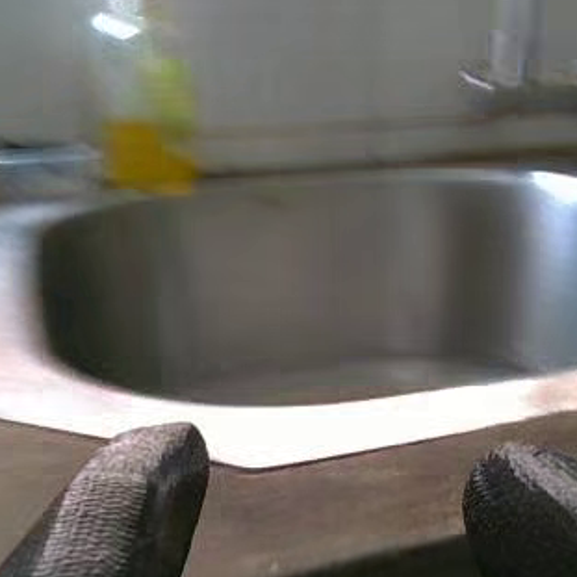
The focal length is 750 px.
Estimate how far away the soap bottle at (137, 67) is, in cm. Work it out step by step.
True size ≈ 6.4 cm
Opposite edges: (101, 71), (184, 63)
Apparent size = √((184 − 101)² + (71 − 63)²) = 83 px
Depth = focal length × true size ÷ apparent size = 750 × 6.4 ÷ 83 = 57.8 cm
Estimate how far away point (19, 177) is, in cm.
54.6
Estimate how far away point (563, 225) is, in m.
0.616
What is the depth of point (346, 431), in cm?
18.7
